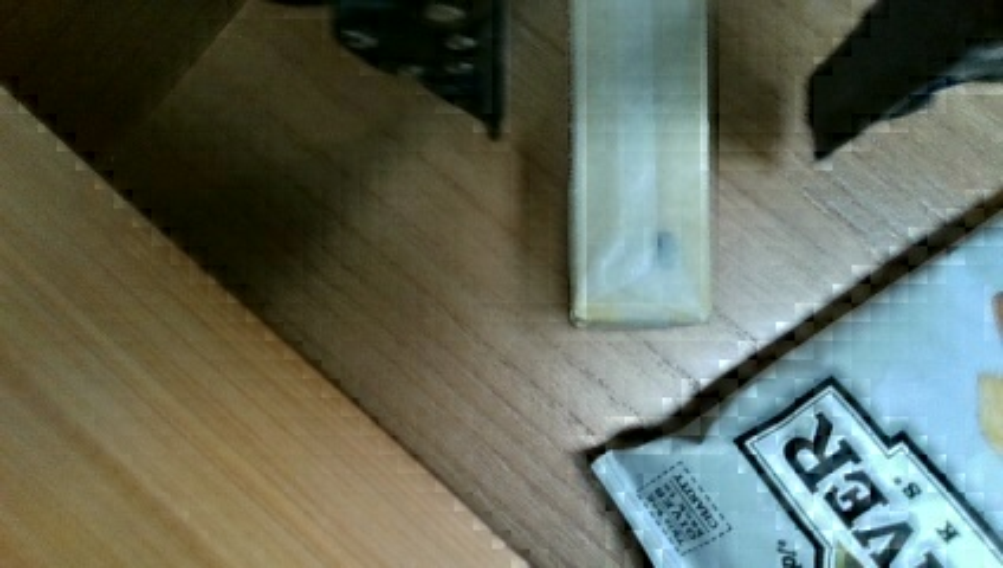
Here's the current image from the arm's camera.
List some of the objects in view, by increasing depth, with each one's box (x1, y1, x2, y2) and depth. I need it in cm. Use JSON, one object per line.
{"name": "light wooden board", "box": [0, 90, 520, 568], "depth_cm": 10.0}
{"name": "white snack bag", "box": [594, 218, 1003, 568], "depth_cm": 15.7}
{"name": "light wooden board", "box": [0, 0, 244, 154], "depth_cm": 17.5}
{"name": "light wooden board", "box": [114, 0, 1003, 566], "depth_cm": 19.7}

